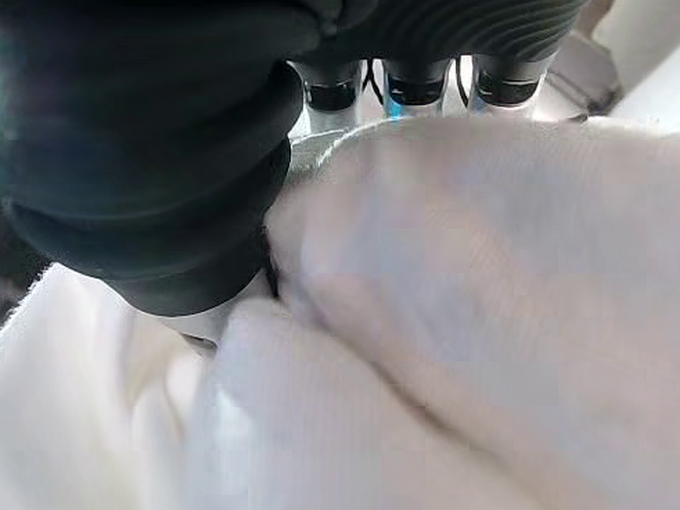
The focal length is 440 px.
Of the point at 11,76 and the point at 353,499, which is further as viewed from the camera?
the point at 353,499

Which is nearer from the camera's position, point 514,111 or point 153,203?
point 153,203

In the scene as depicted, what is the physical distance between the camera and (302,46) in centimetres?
6.7

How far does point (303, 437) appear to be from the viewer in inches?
3.27

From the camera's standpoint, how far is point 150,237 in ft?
0.231

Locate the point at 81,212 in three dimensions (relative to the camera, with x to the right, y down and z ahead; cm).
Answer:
(-3.7, -0.6, 6.5)

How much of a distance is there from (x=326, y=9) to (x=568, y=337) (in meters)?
0.070

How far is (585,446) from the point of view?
77 millimetres

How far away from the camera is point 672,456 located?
7.4 cm

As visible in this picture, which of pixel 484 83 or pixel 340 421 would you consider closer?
pixel 340 421

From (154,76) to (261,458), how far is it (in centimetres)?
7.0

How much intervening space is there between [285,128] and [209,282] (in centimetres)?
3.0

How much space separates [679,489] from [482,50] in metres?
0.091

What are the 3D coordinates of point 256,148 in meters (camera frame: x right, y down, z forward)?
(-0.013, -0.017, 0.072)

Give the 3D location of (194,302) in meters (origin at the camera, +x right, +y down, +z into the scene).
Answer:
(-0.027, 0.009, 0.082)

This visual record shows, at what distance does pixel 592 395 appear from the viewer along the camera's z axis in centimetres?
7.7

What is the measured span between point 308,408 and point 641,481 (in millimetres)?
61

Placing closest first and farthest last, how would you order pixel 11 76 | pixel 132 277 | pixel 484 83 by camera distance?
pixel 11 76 < pixel 132 277 < pixel 484 83

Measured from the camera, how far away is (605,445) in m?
0.076

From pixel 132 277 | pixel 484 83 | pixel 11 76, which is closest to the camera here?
pixel 11 76

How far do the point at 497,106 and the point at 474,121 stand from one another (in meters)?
0.036

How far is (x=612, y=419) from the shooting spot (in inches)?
3.00

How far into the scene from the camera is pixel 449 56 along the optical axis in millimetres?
94
